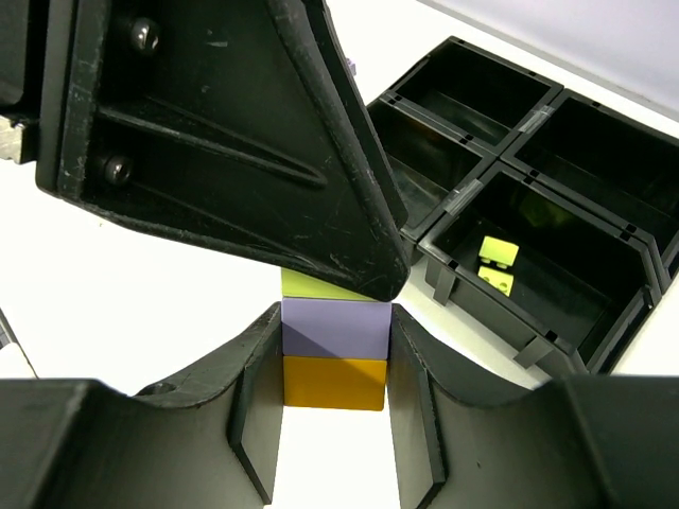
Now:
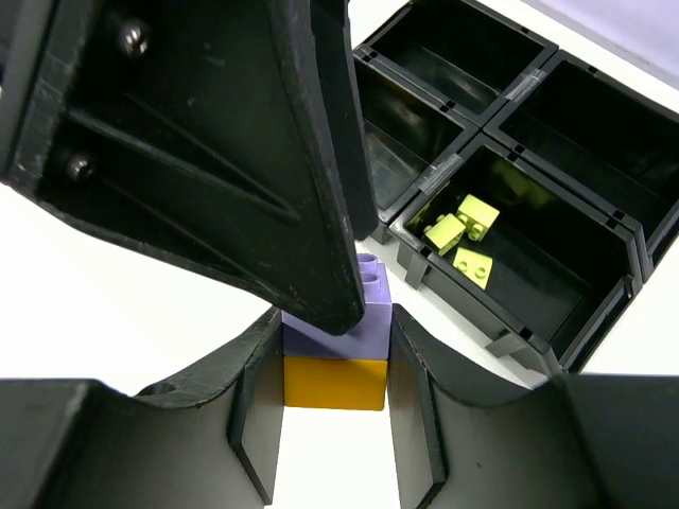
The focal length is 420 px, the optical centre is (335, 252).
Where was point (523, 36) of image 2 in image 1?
[531, 79]
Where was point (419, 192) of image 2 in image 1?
[445, 213]
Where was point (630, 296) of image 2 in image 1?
[651, 307]
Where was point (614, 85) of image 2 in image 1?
[617, 117]
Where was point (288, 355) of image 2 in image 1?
moved
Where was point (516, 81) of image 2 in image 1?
[527, 116]
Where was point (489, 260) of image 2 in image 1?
[510, 277]
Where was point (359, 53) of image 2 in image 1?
[385, 97]
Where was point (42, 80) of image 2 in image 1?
moved
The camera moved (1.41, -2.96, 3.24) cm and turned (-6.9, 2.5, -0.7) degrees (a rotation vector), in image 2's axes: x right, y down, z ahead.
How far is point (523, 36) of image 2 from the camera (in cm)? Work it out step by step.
Match in image 1: (531, 79)
Lens distortion: small
Corrected for the turn = (531, 79) rotated by (6.9, -2.5, 0.7) degrees = (522, 23)
Shift in y = 23 − 36 = -13 px
Pixels from centre = 23 − 252 = -229 px
Depth = (focal length × move down − pixels from centre × move ahead) / shift = (420 × (-2.96) − (-229) × 3.24) / (-13) = (-1243.2 − (-741.96)) / (-13) = -501.24 / (-13) = 38.6 cm
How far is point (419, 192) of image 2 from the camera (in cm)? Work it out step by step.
Match in image 1: (445, 213)
Lens distortion: small
Corrected for the turn = (445, 213) rotated by (6.9, -2.5, 0.7) degrees = (428, 163)
Shift in y = 163 − 192 = -29 px
Pixels from centre = 163 − 252 = -89 px
Depth = (focal length × move down − pixels from centre × move ahead) / shift = (420 × (-2.96) − (-89) × 3.24) / (-29) = (-1243.2 − (-288.36)) / (-29) = -954.84 / (-29) = 32.9 cm
